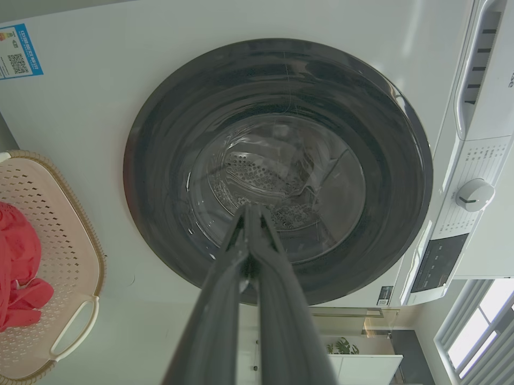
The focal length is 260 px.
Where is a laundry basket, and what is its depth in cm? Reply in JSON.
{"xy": [14, 357], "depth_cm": 39.8}
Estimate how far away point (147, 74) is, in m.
0.364
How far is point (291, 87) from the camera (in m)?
0.343
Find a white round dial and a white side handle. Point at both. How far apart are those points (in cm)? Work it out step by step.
White round dial: at (476, 193), depth ≈ 43.5 cm
White side handle: at (93, 300), depth ≈ 47.8 cm
Difference across the image ≈ 70.3 cm
Depth difference = 47.8 − 43.5 = 4.3 cm
Straight-line distance = √(difference across the image² + depth difference²) = √(70.3² + 4.3²) = 70.4 cm
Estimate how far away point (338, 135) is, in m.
0.364
